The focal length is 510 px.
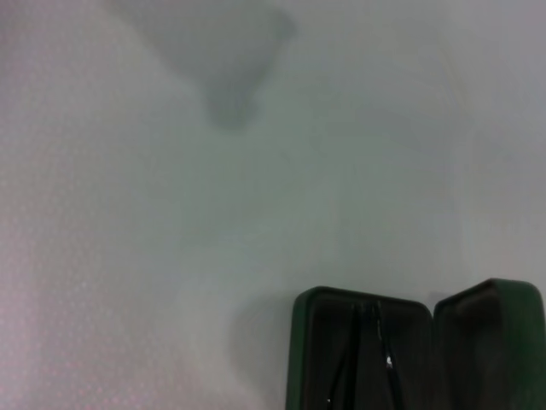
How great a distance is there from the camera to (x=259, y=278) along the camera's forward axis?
0.245m

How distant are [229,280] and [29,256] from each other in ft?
0.276

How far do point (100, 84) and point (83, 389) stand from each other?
134 mm

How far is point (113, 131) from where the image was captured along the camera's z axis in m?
0.238

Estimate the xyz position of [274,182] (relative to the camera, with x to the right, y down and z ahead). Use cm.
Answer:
(-0.2, -1.2, 26.2)

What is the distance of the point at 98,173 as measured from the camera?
23.0 centimetres

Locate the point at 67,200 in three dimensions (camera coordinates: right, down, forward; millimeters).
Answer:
(-90, -3, 222)

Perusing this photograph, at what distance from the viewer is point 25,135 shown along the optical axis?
22.2 centimetres

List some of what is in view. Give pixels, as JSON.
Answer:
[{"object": "thin black glasses", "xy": [352, 357]}]

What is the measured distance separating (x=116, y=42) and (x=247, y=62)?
2.63 inches

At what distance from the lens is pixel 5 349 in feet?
0.649

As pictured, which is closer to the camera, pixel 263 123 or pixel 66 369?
pixel 66 369

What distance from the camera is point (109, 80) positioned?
0.244 meters

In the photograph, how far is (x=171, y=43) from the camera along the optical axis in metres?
0.262

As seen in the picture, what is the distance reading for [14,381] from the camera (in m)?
0.196

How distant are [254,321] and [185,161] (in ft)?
0.269

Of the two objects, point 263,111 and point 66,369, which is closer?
point 66,369
